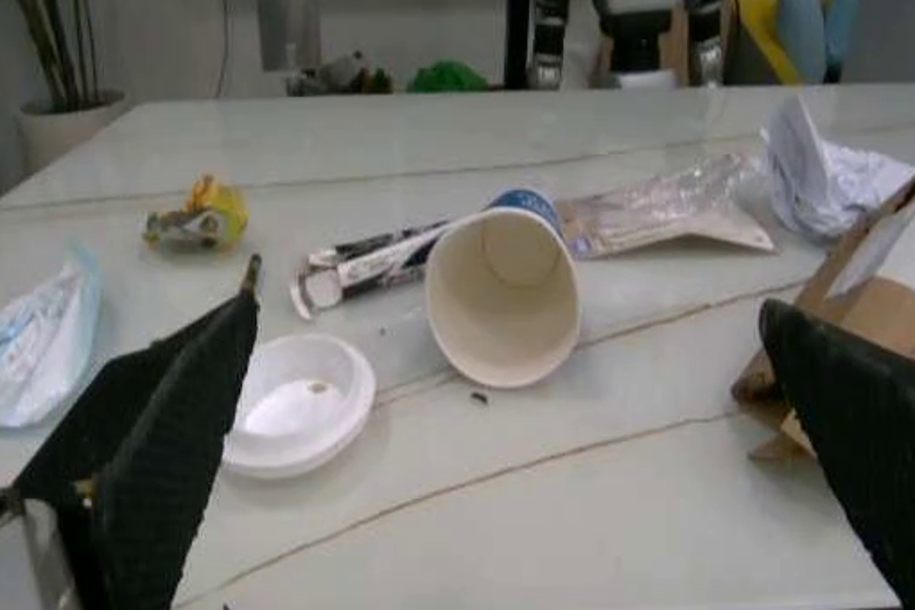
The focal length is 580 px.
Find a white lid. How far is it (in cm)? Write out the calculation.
Position in the image: (309, 386)
Endpoints: (282, 476), (325, 336)
Apparent span = sqrt((325 - 282)^2 + (476 - 336)^2) = 146 px
True span ≈ 8.1 cm
Distance = focal length * true span / apparent span = 580 * 8.1 / 146 = 32.2 cm
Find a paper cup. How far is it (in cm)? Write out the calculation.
Position in the image: (505, 314)
Endpoints: (430, 319), (574, 269)
Apparent span = sqrt((574 - 430)^2 + (319 - 269)^2) = 152 px
True span ≈ 8.8 cm
Distance = focal length * true span / apparent span = 580 * 8.8 / 152 = 33.6 cm
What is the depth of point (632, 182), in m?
0.615
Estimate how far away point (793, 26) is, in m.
2.204
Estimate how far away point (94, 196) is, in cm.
60.0
